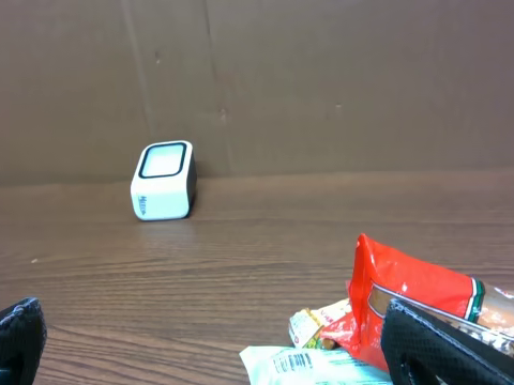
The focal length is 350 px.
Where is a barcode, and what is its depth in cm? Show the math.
Pixel: (292, 363)
Opposite edges: (274, 365), (310, 360)
Apparent size = √((310 − 274)² + (365 − 360)²) = 36 px
Physical size ≈ 2.2 cm
Distance from the camera = focal length × physical size ÷ apparent size = 350 × 2.2 ÷ 36 = 21.4 cm
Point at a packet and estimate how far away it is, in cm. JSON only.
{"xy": [497, 314], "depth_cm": 17.8}
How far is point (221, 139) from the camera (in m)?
0.637
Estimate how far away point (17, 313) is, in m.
0.083
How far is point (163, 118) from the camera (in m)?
0.650
